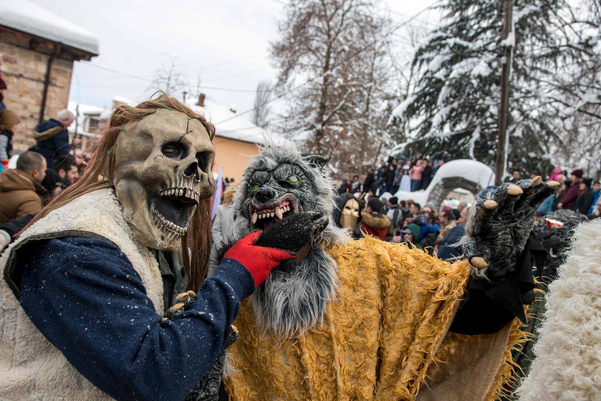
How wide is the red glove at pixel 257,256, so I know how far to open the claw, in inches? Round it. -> Approximately 5 in.
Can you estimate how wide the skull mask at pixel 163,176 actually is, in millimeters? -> Approximately 209 mm.
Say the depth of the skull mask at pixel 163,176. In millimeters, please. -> Approximately 1072 mm.
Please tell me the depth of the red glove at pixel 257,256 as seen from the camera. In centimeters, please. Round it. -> Approximately 113 cm.
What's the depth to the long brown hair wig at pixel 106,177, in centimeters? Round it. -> Approximately 119 cm.
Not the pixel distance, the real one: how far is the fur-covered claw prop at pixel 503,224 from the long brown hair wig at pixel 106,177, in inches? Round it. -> Approximately 36 in.
